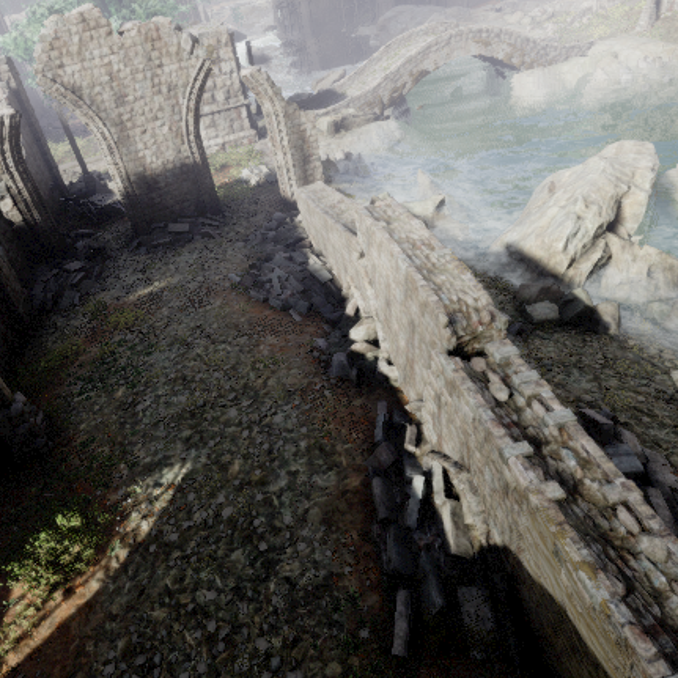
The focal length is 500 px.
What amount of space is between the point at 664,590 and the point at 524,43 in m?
36.1

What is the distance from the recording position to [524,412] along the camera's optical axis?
5916 mm

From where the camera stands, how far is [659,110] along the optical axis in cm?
2683

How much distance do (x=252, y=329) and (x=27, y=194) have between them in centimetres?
1012

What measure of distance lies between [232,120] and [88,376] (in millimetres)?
19918

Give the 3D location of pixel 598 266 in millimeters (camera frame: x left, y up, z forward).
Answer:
(-7077, 2084, 14784)

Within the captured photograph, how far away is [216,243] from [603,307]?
11.6m

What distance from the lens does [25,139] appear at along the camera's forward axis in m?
20.8

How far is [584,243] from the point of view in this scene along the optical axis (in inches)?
566

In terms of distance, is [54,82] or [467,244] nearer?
[54,82]

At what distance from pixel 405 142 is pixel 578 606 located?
28.0 meters

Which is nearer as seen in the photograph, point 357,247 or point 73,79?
point 357,247

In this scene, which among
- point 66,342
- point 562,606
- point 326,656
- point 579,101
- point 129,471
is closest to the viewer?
point 562,606

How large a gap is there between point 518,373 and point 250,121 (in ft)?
85.3

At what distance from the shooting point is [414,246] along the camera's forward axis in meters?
8.61

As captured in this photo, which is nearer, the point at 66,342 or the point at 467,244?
the point at 66,342

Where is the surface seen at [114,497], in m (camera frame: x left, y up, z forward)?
(3.99, -2.78, 8.72)

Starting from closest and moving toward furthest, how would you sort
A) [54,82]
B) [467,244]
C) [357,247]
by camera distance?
[357,247] → [54,82] → [467,244]

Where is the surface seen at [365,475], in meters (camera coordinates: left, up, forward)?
(-0.37, -2.15, 8.38)

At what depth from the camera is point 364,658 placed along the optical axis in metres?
6.35

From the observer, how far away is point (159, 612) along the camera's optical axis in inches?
278

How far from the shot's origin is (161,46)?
1476cm

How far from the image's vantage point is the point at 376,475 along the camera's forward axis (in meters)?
8.22
